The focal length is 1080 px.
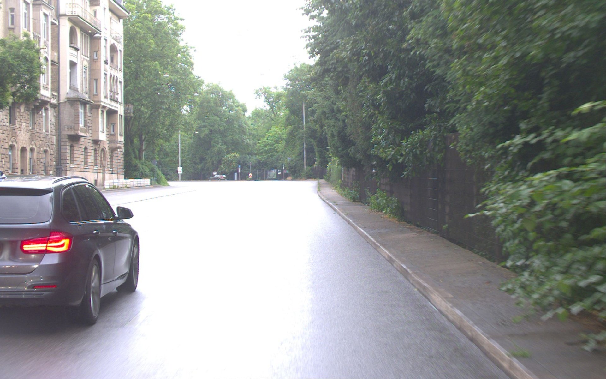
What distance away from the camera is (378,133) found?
82.2ft

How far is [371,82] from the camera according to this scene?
2319cm

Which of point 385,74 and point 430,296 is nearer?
point 430,296

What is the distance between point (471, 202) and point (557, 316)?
8.91 meters

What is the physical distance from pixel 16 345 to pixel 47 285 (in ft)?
1.98

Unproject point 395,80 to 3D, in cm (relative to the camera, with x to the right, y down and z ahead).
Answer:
(178, -197, 2039)

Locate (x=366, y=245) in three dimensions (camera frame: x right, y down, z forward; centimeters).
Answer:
(130, 118, 2127)

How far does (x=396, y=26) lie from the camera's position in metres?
19.8

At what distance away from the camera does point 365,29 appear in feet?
79.8

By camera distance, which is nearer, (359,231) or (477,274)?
(477,274)

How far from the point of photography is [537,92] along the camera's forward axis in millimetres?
12240

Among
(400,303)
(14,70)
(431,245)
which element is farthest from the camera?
(14,70)

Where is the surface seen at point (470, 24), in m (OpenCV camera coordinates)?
(1.57, -1.48, 9.99)

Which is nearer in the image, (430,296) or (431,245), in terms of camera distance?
(430,296)

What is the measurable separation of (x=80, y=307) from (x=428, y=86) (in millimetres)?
15088

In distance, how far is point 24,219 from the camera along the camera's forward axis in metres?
9.04

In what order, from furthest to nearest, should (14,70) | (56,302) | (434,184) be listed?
1. (14,70)
2. (434,184)
3. (56,302)

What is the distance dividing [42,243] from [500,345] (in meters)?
3.87

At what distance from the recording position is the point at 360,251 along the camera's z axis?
19.7 metres

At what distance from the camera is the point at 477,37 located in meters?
9.97

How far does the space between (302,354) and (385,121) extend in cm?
1486

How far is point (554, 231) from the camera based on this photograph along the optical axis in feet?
33.0

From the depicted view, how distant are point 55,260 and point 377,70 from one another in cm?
1460
